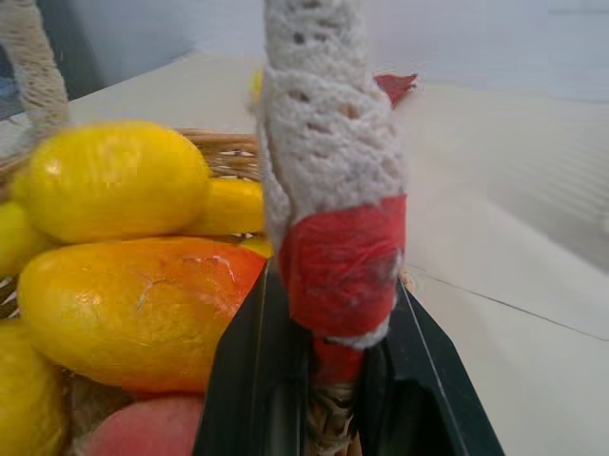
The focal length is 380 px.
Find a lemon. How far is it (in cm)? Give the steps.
Position in the image: (110, 180)
Edges: (112, 123), (122, 238)
Span in pixels = √((122 - 112)² + (238 - 123)²) = 115 px
Physical span ≈ 4.6 cm
Depth = focal length × physical span / span in pixels = 380 × 4.6 / 115 = 15.2 cm
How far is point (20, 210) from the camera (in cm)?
14.4
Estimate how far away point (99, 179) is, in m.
0.14
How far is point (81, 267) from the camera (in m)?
0.13
